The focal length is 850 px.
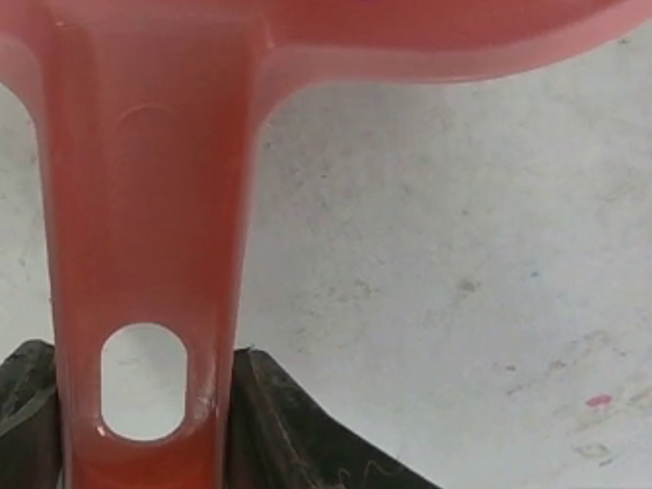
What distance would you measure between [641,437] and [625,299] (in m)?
0.05

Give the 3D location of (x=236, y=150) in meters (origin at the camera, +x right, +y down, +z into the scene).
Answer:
(-0.011, -0.012, 0.105)

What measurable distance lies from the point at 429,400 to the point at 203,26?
0.414ft

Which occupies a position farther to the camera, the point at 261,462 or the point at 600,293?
the point at 600,293

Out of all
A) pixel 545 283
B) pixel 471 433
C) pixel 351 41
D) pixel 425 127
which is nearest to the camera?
pixel 351 41

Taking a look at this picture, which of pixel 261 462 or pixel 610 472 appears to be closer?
pixel 261 462

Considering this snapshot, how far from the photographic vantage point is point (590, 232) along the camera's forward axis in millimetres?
173

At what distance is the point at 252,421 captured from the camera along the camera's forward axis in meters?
0.11

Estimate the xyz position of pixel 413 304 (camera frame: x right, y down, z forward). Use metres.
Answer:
(0.017, 0.012, 0.180)

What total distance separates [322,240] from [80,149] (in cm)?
7.2

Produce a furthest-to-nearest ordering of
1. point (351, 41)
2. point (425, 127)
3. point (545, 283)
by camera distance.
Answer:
point (545, 283) > point (425, 127) > point (351, 41)

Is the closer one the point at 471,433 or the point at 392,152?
the point at 392,152

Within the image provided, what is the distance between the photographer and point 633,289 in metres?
0.18

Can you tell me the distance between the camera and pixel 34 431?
0.11m

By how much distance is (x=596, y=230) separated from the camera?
172 mm

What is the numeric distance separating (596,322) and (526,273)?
0.076ft

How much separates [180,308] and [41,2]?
0.04 meters

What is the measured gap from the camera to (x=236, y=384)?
129mm

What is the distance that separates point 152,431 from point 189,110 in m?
0.12

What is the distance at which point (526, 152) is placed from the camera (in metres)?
0.16

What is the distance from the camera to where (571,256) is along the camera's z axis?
17.7 cm

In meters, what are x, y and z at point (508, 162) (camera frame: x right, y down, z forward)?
(0.031, -0.014, 0.159)

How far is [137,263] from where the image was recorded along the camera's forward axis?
0.11 m
